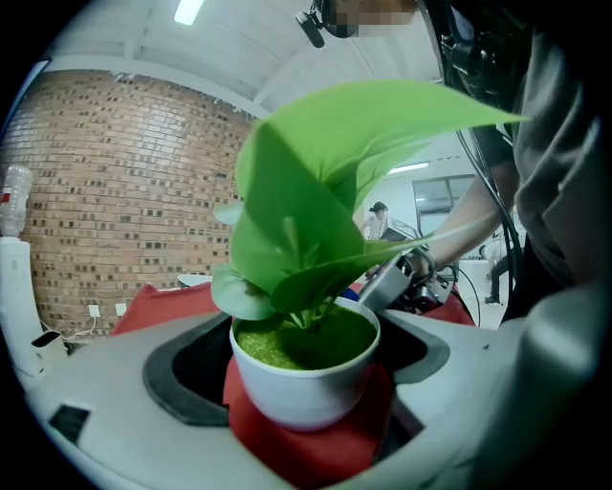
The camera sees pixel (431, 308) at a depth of 17.0 cm.
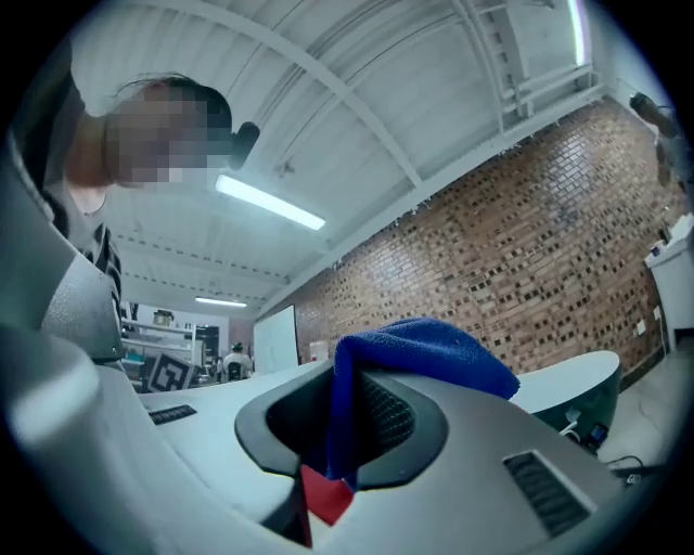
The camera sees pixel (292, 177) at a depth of 201.5 cm.
